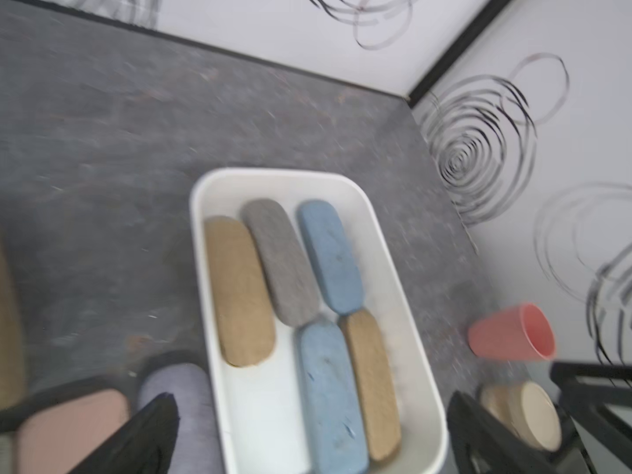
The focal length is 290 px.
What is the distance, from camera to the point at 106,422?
0.24 meters

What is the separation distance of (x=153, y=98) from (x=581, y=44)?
73.1 cm

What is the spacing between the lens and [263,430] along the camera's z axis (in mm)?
314

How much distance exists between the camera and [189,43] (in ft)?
1.63

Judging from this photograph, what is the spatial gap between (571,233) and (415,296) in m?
0.33

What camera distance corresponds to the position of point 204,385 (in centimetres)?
27.9

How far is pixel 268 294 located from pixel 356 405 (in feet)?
0.51

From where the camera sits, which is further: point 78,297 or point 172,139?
point 172,139

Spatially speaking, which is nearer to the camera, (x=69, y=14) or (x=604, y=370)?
(x=604, y=370)

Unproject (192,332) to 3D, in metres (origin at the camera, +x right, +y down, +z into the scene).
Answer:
(-0.135, 0.098, 0.322)

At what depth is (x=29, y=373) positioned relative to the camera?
9.85 inches

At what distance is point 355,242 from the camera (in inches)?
17.65

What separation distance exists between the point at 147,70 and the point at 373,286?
0.45 metres

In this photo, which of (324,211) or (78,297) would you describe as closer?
(78,297)

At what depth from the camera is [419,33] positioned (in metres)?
0.66

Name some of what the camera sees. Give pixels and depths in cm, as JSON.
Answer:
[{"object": "red cup", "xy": [511, 333], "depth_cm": 45.2}]

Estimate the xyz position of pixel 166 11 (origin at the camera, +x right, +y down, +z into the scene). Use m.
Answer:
(-0.245, -0.346, 0.481)

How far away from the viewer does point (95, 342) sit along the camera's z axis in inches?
11.02
